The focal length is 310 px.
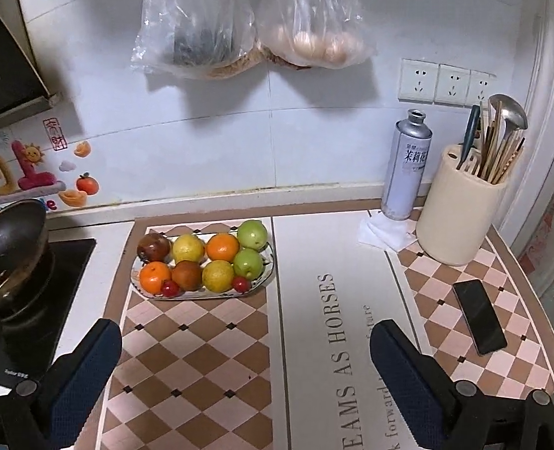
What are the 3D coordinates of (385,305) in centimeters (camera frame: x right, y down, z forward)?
(19.5, 14.1, 51.5)

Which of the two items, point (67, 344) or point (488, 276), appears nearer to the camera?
point (67, 344)

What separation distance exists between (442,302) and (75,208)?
866mm

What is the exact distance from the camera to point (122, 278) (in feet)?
1.875

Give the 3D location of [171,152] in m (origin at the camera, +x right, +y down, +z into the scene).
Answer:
(-0.220, -0.154, 0.614)

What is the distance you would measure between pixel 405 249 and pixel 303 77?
397 millimetres

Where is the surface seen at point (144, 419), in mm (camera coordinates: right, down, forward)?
(-192, 292, 366)

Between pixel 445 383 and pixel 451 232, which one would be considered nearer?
pixel 445 383

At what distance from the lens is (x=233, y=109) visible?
567 millimetres

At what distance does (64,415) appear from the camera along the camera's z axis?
0.192ft

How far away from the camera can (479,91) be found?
546 millimetres

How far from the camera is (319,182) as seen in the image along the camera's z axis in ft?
2.314

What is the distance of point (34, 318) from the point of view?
0.475 m

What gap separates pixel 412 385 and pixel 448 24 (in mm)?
661

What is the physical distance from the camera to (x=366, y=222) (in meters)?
0.649

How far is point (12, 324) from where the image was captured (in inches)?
17.46

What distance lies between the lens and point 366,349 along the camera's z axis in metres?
0.455

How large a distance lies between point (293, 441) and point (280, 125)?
0.556 m

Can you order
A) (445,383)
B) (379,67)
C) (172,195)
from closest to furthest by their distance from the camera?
1. (445,383)
2. (379,67)
3. (172,195)

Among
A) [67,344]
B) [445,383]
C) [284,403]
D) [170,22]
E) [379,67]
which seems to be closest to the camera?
[445,383]

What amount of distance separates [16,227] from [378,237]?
2.717ft

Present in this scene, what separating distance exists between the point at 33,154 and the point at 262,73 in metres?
0.555

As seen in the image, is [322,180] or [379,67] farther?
[322,180]
